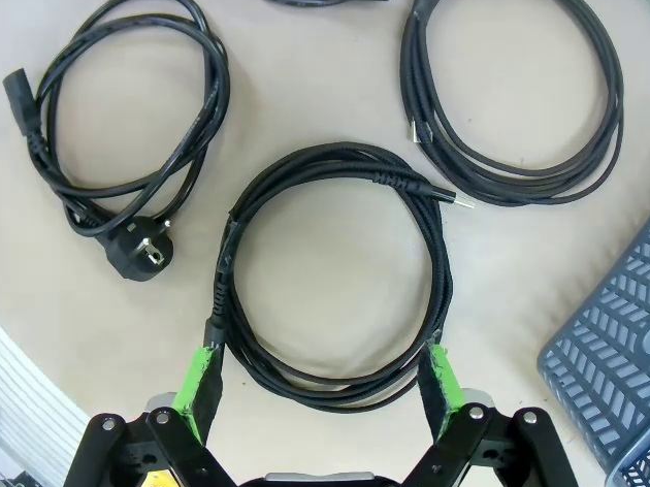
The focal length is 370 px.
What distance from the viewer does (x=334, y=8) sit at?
0.635 ft

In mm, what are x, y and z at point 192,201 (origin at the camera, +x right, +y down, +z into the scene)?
(-83, -26, 223)

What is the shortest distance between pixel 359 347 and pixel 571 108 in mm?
220

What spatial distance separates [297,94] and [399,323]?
0.158m

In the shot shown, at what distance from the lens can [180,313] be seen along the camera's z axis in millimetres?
241

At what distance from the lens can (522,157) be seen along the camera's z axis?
211 millimetres

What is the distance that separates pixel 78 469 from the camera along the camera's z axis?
0.067 metres

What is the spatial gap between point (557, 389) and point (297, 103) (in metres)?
0.253

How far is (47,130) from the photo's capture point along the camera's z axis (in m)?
0.206

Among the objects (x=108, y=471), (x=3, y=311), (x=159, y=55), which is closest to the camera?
(x=108, y=471)

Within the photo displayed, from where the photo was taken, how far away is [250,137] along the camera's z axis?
213 millimetres

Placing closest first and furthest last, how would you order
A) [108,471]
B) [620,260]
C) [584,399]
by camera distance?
[108,471], [584,399], [620,260]

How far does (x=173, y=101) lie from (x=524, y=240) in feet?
0.800

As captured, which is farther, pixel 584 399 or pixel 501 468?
pixel 584 399

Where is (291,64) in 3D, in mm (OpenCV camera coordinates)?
(-20, -106, 203)

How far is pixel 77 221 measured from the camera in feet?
0.691

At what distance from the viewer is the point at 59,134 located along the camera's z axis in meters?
0.212

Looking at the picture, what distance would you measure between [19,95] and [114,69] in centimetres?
7.1

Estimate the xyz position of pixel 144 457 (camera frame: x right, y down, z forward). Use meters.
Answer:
(-0.055, 0.065, 0.091)

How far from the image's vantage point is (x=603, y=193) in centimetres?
21.5

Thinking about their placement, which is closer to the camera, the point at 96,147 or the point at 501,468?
the point at 501,468

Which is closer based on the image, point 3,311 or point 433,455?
point 433,455

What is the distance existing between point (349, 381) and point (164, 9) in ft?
0.908
